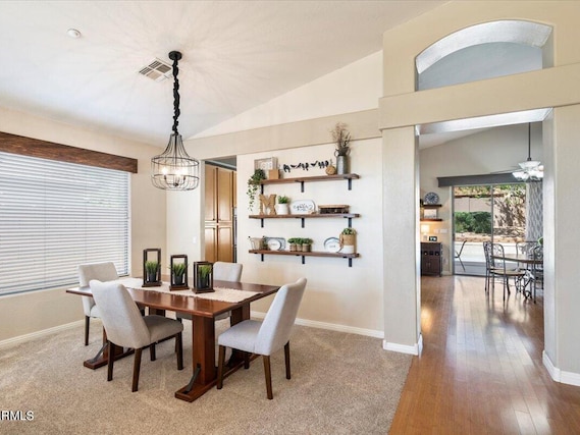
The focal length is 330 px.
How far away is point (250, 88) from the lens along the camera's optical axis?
4100 millimetres

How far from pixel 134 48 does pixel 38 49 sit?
0.77 metres

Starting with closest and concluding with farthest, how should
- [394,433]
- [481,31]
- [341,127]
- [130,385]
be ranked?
[394,433], [130,385], [481,31], [341,127]

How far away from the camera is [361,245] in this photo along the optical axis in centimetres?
391

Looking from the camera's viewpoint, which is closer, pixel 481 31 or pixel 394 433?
pixel 394 433

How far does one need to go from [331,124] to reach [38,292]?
4033mm

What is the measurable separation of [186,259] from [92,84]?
2107 millimetres

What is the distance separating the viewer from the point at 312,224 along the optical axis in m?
4.21

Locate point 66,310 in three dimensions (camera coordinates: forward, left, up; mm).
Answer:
(4059, 2807, -1165)

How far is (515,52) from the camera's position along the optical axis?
14.2 ft

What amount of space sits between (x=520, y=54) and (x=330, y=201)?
3284 millimetres

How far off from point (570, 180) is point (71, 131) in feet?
17.5

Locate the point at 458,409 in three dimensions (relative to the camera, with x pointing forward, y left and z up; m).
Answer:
(2.38, -1.22, -1.39)

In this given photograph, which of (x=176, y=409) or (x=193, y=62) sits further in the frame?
(x=193, y=62)

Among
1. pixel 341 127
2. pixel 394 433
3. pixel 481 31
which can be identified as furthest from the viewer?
pixel 341 127

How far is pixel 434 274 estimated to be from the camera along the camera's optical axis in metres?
8.06

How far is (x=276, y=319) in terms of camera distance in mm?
2421

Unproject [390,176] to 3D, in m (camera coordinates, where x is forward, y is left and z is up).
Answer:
(3.40, -1.05, 0.43)

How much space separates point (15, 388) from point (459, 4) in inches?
204

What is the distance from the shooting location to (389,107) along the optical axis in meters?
3.39

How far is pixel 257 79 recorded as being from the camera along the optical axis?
3.94 m

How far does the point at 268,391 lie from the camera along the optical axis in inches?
97.4
